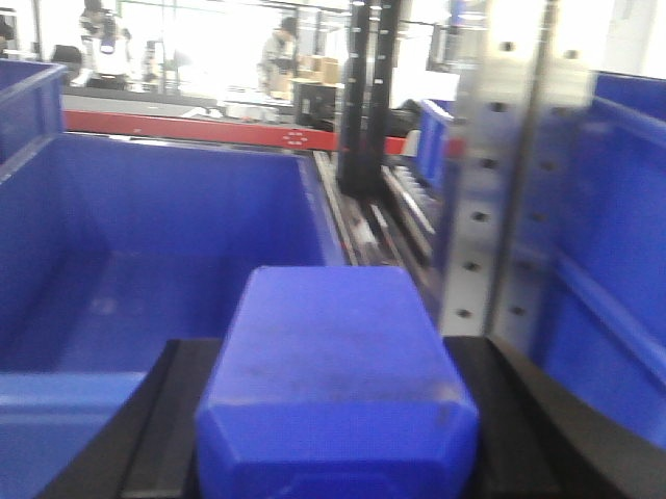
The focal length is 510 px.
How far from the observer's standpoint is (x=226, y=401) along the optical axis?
0.227ft

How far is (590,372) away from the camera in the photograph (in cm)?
49.0

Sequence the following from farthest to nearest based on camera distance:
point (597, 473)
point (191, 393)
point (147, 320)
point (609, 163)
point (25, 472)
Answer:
point (147, 320), point (609, 163), point (25, 472), point (191, 393), point (597, 473)

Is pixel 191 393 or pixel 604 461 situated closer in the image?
pixel 604 461

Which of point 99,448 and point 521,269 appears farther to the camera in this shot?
point 521,269

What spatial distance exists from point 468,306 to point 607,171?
0.181 metres

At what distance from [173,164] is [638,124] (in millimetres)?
556

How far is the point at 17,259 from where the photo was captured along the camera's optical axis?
578 mm

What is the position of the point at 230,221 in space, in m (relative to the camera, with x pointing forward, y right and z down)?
(0.770, -0.148, -0.017)

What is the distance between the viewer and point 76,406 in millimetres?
285

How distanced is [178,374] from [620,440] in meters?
0.071

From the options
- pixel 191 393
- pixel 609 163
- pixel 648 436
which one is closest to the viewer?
pixel 191 393

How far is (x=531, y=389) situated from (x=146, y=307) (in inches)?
24.86

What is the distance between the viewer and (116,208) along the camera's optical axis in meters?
0.732

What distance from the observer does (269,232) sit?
0.787 m

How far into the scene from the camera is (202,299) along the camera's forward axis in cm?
68.4

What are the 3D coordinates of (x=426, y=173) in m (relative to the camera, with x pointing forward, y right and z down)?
(1.184, 0.223, -0.138)

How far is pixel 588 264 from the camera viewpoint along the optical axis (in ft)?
1.630

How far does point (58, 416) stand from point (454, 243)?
1.173 ft

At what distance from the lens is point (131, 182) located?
720 mm

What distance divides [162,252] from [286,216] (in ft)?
0.627

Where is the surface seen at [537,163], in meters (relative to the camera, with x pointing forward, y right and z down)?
(0.467, 0.188, -0.063)

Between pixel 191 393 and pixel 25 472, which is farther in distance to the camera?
pixel 25 472
